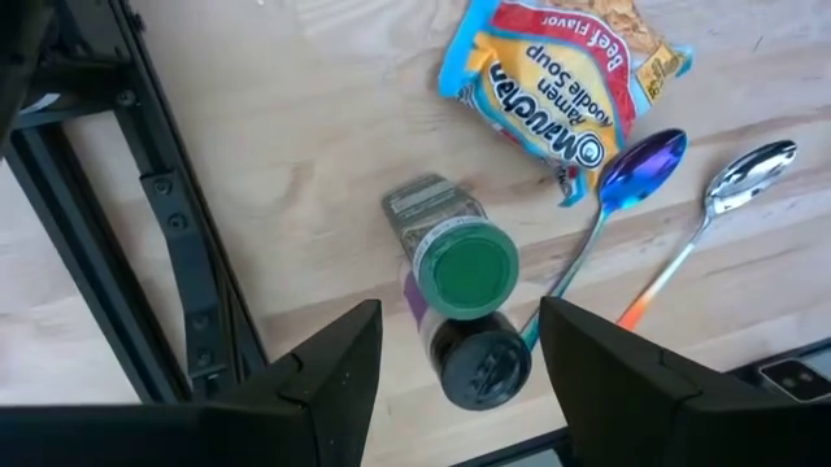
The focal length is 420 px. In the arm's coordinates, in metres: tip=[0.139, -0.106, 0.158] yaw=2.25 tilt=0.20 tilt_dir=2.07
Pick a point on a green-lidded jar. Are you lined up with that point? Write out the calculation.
Green-lidded jar: at (460, 248)
Spot straight below the gripper: (382, 169)
Offset right in the image ≈ 0.020 m
Offset up in the image ≈ -0.011 m
Image right, in the arm's axes = (cos(yaw), sin(yaw)) = (cos(2.25), sin(2.25)) = (-0.628, 0.778)
Image up, in the arm's axes = (-sin(yaw), cos(yaw)) = (-0.778, -0.628)
Move = offset right × image right + offset up × image up = 0.020 × (-0.628, 0.778) + (-0.011) × (-0.778, -0.628) = (-0.004, 0.022) m
Goal = tip + move = (0.139, -0.106) + (-0.004, 0.022) = (0.135, -0.084) m
Length of the move = √((-0.004)² + 0.022²) = 0.022 m
Lined up (within 0.02 m)? 0.022 ≥ 0.02, so no
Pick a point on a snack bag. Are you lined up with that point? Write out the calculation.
Snack bag: at (561, 65)
Spot straight below the gripper: (382, 169)
Offset right in the image ≈ 0.090 m
Offset up in the image ≈ 0.061 m
Image right, in the arm's axes = (cos(yaw), sin(yaw)) = (cos(2.25), sin(2.25)) = (-0.628, 0.778)
Image up, in the arm's axes = (-sin(yaw), cos(yaw)) = (-0.778, -0.628)
Move = offset right × image right + offset up × image up = 0.090 × (-0.628, 0.778) + 0.061 × (-0.778, -0.628) = (-0.104, 0.032) m
Goal = tip + move = (0.139, -0.106) + (-0.104, 0.032) = (0.035, -0.074) m
Length of the move = √((-0.104)² + 0.032²) = 0.109 m
Lined up (within 0.02 m)? 0.109 ≥ 0.02, so no
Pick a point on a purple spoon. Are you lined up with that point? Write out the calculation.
Purple spoon: at (639, 170)
Spot straight below the gripper: (382, 169)
Offset right in the image ≈ 0.166 m
Offset up in the image ≈ -0.003 m
Image right, in the arm's axes = (cos(yaw), sin(yaw)) = (cos(2.25), sin(2.25)) = (-0.628, 0.778)
Image up, in the arm's axes = (-sin(yaw), cos(yaw)) = (-0.778, -0.628)
Move = offset right × image right + offset up × image up = 0.166 × (-0.628, 0.778) + (-0.003) × (-0.778, -0.628) = (-0.102, 0.131) m
Goal = tip + move = (0.139, -0.106) + (-0.102, 0.131) = (0.037, 0.025) m
Length of the move = √((-0.102)² + 0.131²) = 0.166 m
Lined up (within 0.02 m)? 0.166 ≥ 0.02, so no
